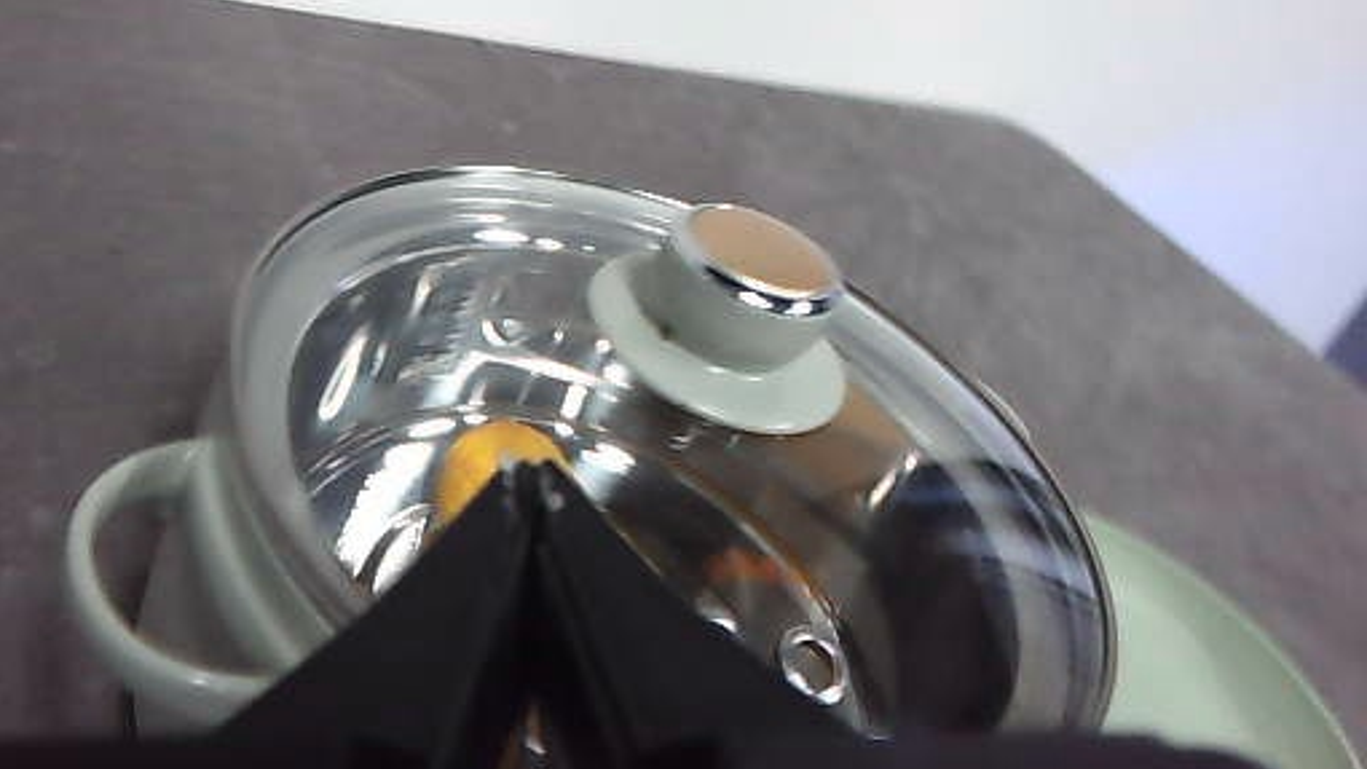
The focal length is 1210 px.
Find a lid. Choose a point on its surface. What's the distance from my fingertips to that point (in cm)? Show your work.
Where the fingertips would meet: pixel (528, 502), depth ≈ 13.3 cm
Lid: pixel (840, 502), depth ≈ 39.3 cm
Forward = object depth − fingertip depth = 39.3 − 13.3 = 26.0 cm
Right of the fingertips ≈ 10.0 cm
Down from the fingertips ≈ 5.3 cm
Total distance = √(forward² + right² + down²) = √(26.0² + 10.0² + 5.3²) = 28.4 cm
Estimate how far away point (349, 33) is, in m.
0.798
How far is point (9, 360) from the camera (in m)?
0.465
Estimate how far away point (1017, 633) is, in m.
0.330
